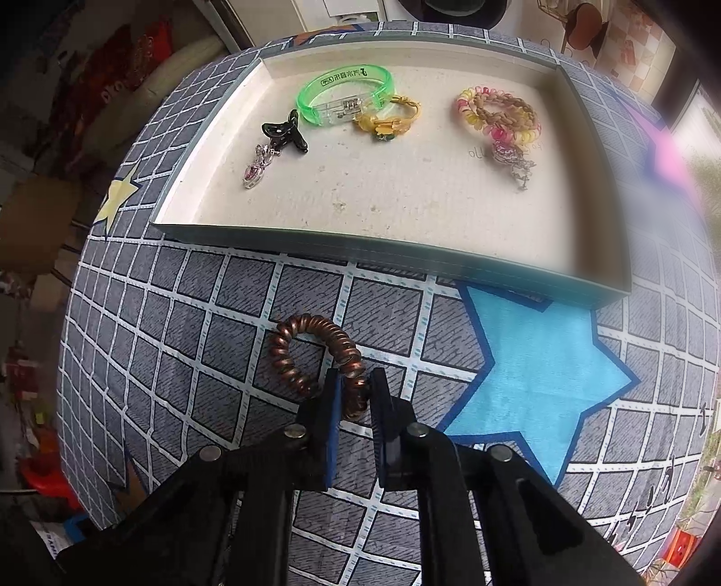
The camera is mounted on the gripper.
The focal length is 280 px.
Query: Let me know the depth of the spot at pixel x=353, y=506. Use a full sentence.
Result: Seen from the camera, the spot at pixel x=353, y=506 lies at a depth of 11.9 cm.
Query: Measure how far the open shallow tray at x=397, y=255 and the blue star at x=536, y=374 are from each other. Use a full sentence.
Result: Taking depth into account, the open shallow tray at x=397, y=255 and the blue star at x=536, y=374 are 9.3 cm apart.
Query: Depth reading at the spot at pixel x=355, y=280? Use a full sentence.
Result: The depth of the spot at pixel x=355, y=280 is 14.6 cm.
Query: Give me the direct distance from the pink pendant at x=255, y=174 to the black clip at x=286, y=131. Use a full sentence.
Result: Between the pink pendant at x=255, y=174 and the black clip at x=286, y=131, the distance is 3.7 cm.
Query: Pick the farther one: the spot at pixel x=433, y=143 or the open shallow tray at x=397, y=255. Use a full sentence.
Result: Comparing how far the spot at pixel x=433, y=143 and the open shallow tray at x=397, y=255 are from the camera, the farther is the spot at pixel x=433, y=143.
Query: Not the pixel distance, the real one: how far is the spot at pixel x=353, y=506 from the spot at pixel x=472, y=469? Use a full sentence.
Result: The segment joining the spot at pixel x=353, y=506 and the spot at pixel x=472, y=469 has a length of 8.7 cm.
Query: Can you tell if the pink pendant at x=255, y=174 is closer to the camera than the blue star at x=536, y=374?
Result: no
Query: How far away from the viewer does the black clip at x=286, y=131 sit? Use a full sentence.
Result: The black clip at x=286, y=131 is at a depth of 15.8 cm.
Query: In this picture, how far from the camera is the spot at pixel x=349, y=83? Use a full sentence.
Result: The camera sees the spot at pixel x=349, y=83 at a depth of 18.1 cm.
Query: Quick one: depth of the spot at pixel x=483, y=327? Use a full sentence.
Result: Relative to the camera, the spot at pixel x=483, y=327 sits at a depth of 12.6 cm.
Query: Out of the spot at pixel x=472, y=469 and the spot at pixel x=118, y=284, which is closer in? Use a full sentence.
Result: Between the spot at pixel x=472, y=469 and the spot at pixel x=118, y=284, the one that comes first in depth is the spot at pixel x=472, y=469.
